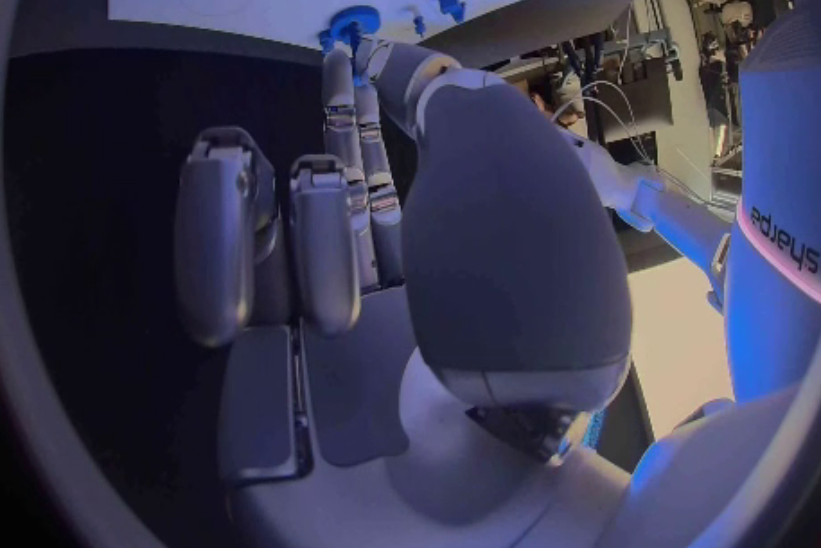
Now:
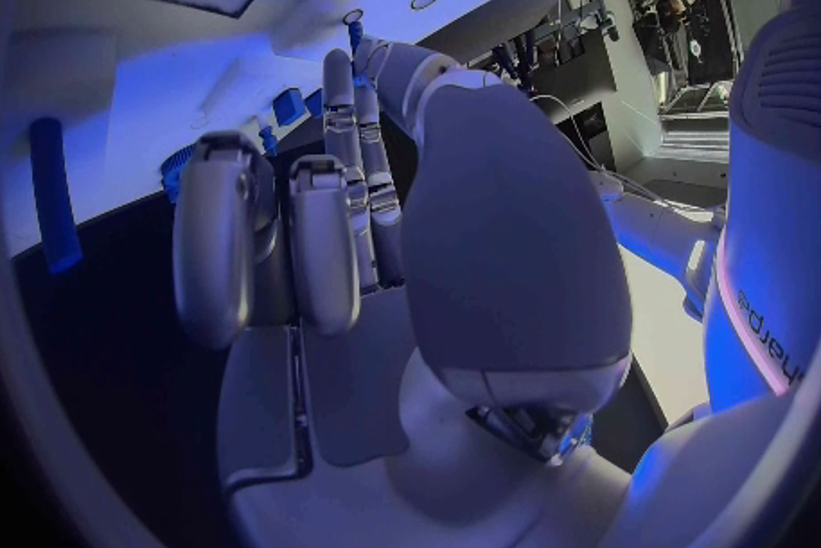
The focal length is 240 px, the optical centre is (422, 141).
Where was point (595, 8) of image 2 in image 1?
[662, 36]
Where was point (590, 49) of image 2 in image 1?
[652, 76]
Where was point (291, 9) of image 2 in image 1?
out of view
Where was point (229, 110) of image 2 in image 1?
out of view
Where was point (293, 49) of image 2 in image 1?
out of view
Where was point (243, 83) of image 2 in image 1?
out of view
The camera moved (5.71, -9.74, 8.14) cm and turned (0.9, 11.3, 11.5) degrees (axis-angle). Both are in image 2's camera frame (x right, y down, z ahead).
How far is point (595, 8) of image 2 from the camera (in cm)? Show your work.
In image 1: (662, 36)
Lens distortion: too large to triangulate
Depth by eye ~ 105.0 cm
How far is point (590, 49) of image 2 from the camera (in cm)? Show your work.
In image 1: (652, 76)
Lens distortion: too large to triangulate
Depth by eye ~ 115.9 cm
